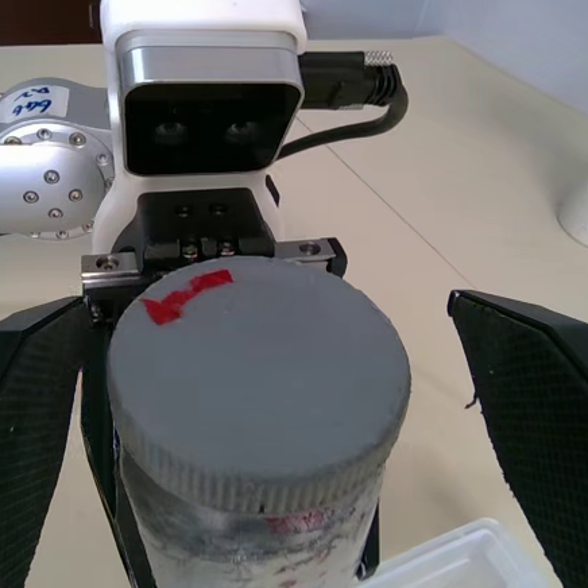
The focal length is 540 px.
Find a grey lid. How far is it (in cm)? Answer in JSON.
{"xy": [262, 402], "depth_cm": 7.0}
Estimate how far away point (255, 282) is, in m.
0.09
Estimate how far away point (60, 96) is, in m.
0.20
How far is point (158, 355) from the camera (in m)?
0.08
